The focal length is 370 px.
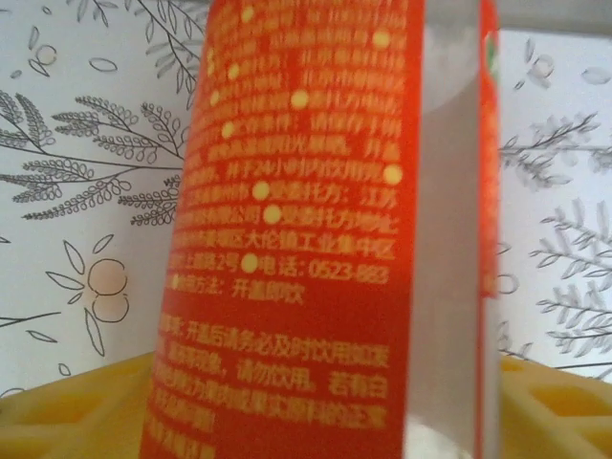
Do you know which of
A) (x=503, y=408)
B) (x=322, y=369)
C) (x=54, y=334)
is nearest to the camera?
(x=322, y=369)

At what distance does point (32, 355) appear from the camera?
0.099 meters

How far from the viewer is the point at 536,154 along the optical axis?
0.359ft

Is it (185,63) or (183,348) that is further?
(185,63)

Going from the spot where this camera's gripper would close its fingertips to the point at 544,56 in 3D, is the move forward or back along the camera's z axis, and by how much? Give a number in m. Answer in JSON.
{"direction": "forward", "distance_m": 0.019}

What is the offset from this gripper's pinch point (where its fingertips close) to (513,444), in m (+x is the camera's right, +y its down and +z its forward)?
(0.035, 0.004, -0.027)

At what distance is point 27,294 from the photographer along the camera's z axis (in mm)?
101

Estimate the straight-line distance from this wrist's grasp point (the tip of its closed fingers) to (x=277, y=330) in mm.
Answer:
54

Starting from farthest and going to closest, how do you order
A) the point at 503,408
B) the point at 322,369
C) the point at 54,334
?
the point at 54,334
the point at 503,408
the point at 322,369

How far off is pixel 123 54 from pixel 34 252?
62mm

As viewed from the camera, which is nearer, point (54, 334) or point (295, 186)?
point (295, 186)

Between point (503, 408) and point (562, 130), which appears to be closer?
point (503, 408)

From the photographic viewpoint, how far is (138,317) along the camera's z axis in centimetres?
10.1

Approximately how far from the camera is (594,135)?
0.363ft

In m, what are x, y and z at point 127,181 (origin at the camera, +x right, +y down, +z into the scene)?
(-0.051, -0.014, 0.105)

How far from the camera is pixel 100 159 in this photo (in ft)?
0.345

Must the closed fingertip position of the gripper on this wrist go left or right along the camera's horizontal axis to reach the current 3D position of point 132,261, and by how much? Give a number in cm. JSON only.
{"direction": "left", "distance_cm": 5.1}

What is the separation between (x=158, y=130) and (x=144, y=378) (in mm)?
67

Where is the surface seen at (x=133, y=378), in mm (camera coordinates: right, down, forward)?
(-36, 30, 75)

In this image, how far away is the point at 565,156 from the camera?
4.32 inches

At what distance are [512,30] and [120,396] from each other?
0.467ft

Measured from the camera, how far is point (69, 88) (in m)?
0.107

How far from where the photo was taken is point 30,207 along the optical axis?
10.3cm

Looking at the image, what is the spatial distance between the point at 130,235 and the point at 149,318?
24 millimetres

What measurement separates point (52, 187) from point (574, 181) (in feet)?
0.495

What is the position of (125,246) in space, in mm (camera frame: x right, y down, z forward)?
(-51, 4, 103)

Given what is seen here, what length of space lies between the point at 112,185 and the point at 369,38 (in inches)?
3.29
